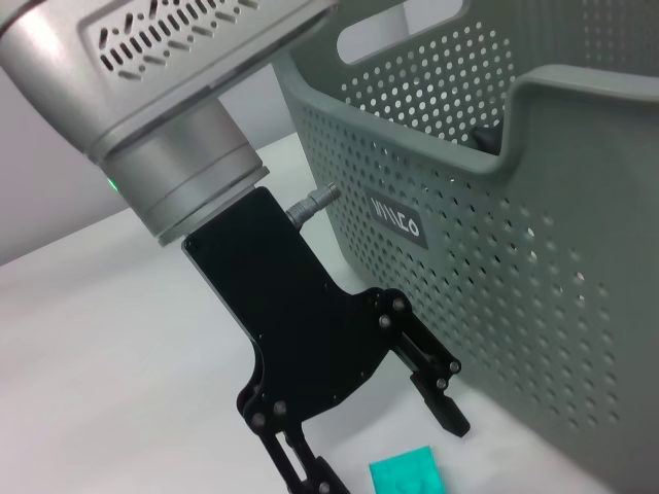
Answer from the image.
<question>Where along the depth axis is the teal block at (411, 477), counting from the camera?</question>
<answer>I'd say 11.6 in.</answer>
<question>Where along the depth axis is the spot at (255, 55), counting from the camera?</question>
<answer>I'd say 8.3 in.</answer>
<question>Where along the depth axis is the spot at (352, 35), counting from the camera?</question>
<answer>I'd say 29.6 in.</answer>
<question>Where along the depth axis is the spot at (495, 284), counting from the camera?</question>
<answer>I'd say 10.1 in.</answer>
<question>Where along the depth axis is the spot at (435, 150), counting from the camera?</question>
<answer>I'd say 9.3 in.</answer>
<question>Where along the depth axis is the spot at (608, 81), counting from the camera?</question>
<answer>I'd say 6.1 in.</answer>
